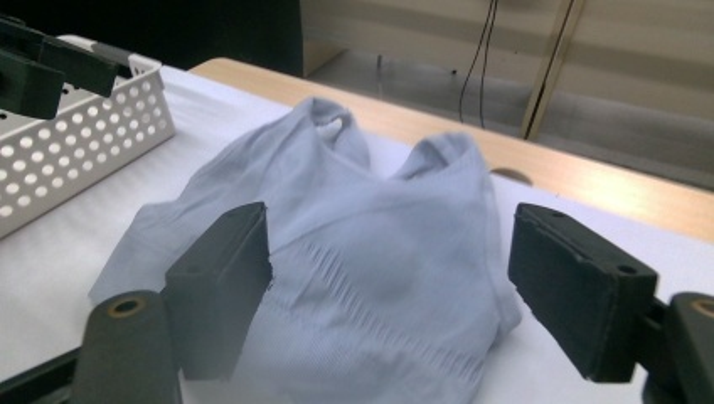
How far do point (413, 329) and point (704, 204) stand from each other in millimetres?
334

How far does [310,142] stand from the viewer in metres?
0.324

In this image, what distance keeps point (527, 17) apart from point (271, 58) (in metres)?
0.880

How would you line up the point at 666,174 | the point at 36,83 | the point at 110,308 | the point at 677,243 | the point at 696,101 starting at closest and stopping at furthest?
the point at 110,308, the point at 36,83, the point at 677,243, the point at 696,101, the point at 666,174

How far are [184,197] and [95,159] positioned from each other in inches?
4.50

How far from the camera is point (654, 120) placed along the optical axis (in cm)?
153.7

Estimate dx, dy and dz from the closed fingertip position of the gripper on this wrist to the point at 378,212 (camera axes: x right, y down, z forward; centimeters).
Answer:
(0.6, 0.2, 14.7)

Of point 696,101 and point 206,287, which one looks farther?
point 696,101

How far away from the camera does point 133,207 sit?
35.4 cm

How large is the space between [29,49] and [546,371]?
379 millimetres

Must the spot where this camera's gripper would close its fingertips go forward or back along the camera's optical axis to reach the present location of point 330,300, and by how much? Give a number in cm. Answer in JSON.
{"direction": "forward", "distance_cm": 11.8}

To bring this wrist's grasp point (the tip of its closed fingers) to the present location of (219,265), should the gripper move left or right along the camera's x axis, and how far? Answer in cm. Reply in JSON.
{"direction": "left", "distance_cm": 3.4}

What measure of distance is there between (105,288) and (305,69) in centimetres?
185.4

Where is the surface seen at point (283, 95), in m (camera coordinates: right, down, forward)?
(-0.107, -0.157, 0.541)

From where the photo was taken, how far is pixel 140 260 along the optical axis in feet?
0.979

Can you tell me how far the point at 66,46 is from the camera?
225 millimetres

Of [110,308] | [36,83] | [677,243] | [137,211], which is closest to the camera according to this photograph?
[110,308]

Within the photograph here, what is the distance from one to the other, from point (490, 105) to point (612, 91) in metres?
0.493

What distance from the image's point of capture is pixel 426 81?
1851 millimetres

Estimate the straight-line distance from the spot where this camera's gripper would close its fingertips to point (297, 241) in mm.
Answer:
141

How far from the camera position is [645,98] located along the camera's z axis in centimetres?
118.0

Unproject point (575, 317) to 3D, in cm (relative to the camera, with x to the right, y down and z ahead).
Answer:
(4.4, 2.4, 7.4)

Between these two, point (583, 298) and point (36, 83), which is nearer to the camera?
point (583, 298)

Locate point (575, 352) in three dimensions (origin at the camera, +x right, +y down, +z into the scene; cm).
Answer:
(4.5, 3.1, 7.4)

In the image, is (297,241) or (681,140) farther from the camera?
(681,140)

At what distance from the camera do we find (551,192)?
34.7 cm

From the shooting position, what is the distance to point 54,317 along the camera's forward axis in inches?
10.74
